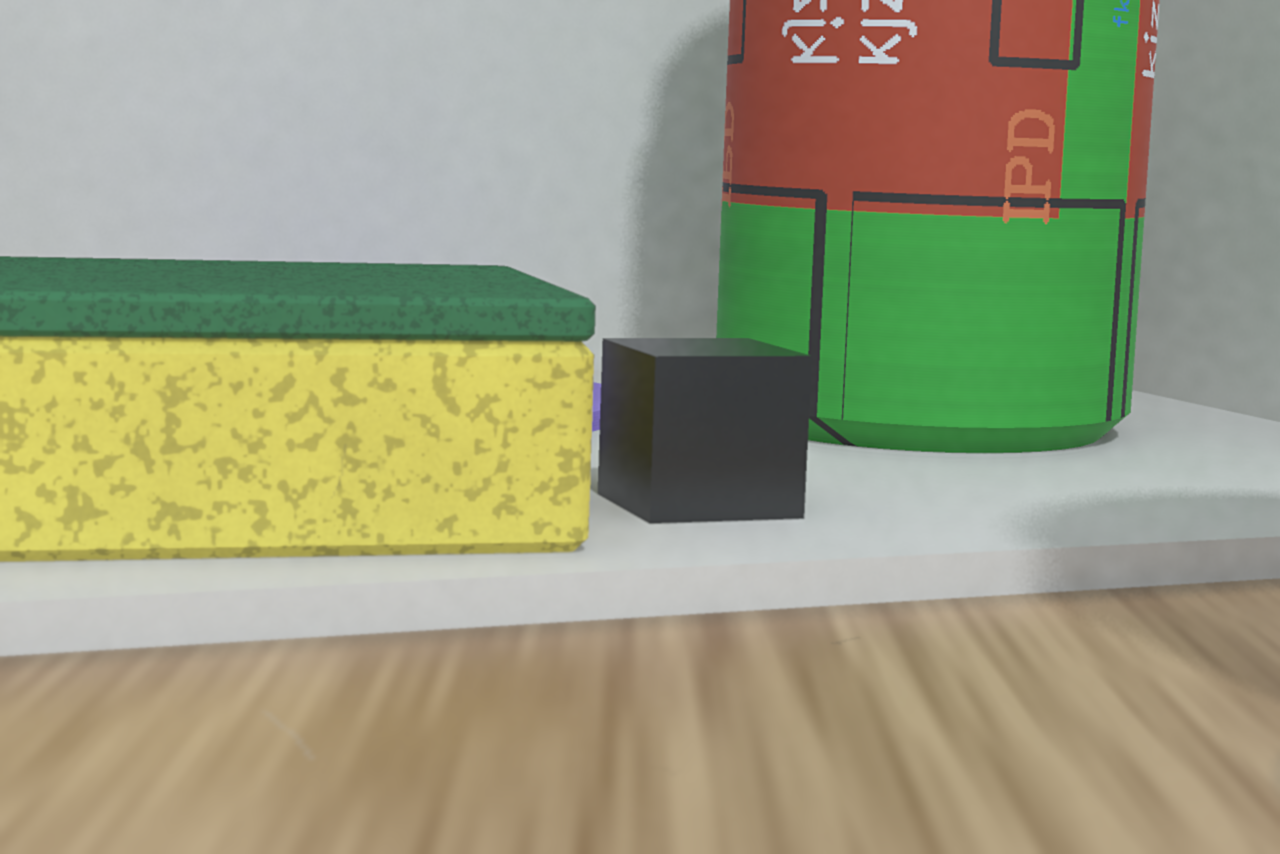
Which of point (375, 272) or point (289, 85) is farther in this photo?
point (289, 85)

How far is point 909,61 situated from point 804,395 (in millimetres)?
93

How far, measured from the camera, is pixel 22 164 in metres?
0.457

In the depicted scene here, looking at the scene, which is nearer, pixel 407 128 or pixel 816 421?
pixel 816 421

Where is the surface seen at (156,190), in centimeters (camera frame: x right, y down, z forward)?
(-11.2, -5.5, 46.9)

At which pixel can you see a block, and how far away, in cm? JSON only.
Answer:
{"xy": [704, 429], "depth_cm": 31.6}

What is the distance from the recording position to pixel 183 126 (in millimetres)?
469

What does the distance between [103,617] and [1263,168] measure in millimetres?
309

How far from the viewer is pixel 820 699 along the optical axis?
24.5cm

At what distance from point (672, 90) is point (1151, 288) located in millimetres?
130

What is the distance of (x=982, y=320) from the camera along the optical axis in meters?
0.389

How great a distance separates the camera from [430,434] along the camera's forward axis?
0.283 metres

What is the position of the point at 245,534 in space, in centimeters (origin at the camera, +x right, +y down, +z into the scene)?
(-5.4, 1.5, 27.8)

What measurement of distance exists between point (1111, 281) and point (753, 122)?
7.8 centimetres

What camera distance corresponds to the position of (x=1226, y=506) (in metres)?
0.349

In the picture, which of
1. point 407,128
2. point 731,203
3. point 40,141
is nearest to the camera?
point 731,203

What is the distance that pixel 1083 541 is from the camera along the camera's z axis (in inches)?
12.36

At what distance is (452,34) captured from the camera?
48.9cm
